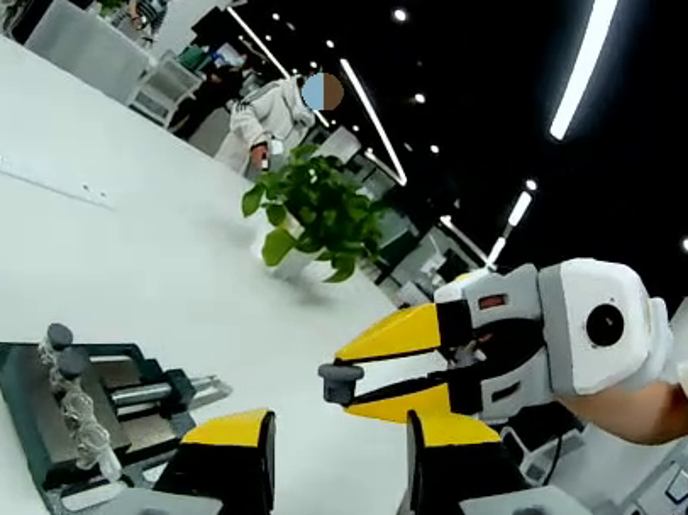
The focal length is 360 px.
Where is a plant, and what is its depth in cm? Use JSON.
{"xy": [309, 190], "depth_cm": 76.6}
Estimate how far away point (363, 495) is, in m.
0.374
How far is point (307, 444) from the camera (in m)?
0.392
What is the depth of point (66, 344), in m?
0.171
